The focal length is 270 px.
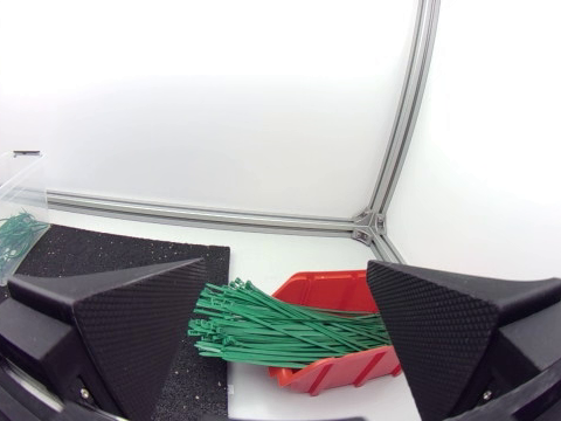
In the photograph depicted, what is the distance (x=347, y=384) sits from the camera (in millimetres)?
328

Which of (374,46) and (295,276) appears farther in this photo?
(374,46)

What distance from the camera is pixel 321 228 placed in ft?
2.20

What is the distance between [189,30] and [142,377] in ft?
1.92

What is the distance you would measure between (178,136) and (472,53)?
25.67 inches

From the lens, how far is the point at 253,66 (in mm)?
499

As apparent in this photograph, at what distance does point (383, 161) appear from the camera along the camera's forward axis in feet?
2.07

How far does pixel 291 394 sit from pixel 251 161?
1.589 ft

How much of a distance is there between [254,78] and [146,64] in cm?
24.5

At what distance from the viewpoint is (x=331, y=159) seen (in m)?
0.63

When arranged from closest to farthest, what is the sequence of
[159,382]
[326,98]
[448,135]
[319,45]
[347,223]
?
1. [159,382]
2. [448,135]
3. [319,45]
4. [326,98]
5. [347,223]

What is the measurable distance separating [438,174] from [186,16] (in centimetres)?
62.2

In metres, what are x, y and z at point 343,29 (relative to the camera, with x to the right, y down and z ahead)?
(0.134, -0.393, 0.471)

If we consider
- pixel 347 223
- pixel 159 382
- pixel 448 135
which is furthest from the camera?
pixel 347 223

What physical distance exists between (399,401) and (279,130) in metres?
0.58

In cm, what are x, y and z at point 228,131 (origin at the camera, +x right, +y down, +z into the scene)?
(-11.7, -17.5, 56.6)

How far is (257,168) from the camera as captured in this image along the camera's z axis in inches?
24.34

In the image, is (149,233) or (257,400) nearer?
(257,400)

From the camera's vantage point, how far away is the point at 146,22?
409 mm

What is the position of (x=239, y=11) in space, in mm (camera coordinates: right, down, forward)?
(-90, -408, 430)

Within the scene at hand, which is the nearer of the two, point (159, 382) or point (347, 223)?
point (159, 382)

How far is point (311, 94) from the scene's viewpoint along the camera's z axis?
0.54 meters

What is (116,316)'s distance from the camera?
0.05 meters
